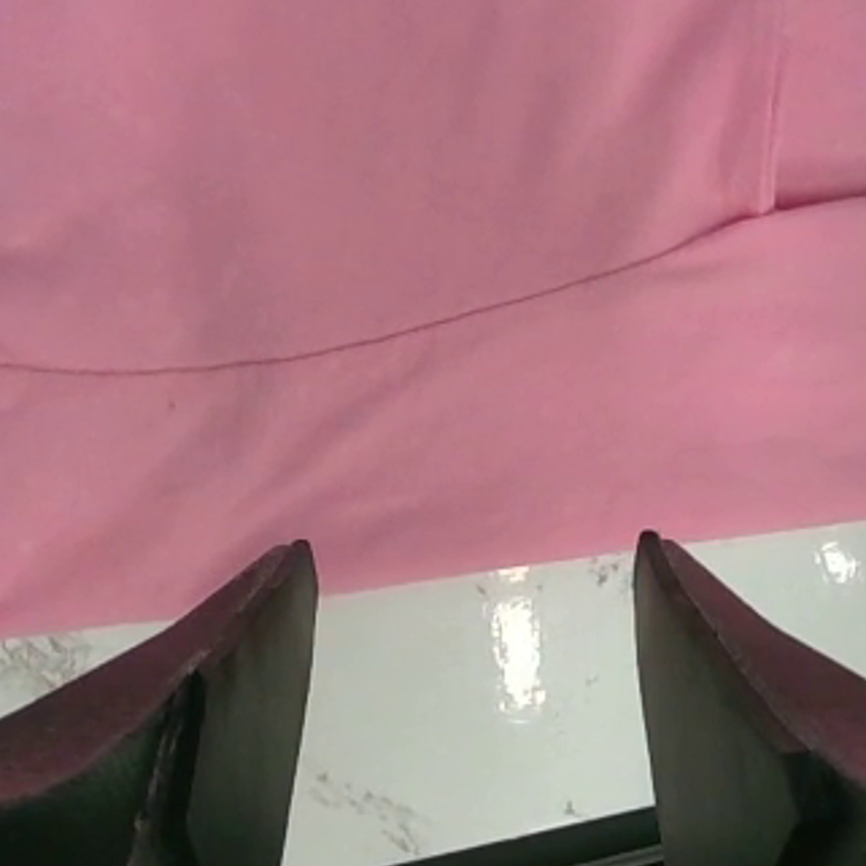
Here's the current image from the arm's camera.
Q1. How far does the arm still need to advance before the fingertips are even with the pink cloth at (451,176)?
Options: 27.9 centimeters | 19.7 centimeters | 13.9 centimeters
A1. 13.9 centimeters

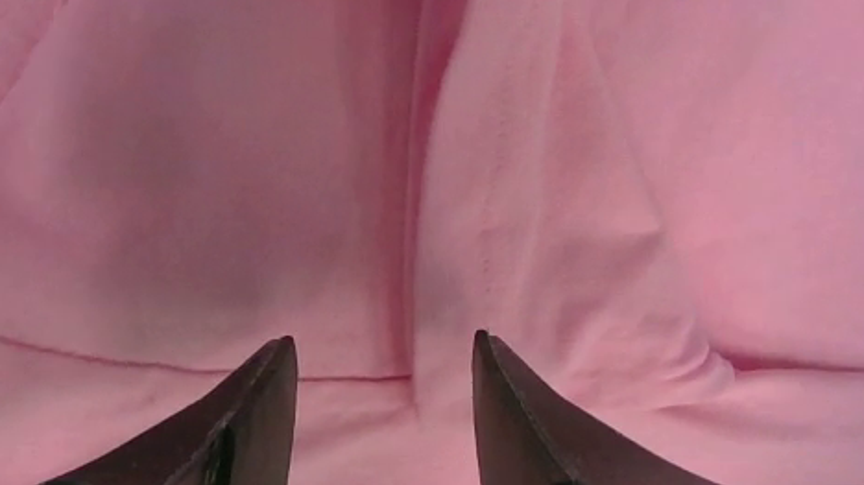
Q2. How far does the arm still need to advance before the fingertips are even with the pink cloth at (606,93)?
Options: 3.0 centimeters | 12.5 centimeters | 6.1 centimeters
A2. 6.1 centimeters

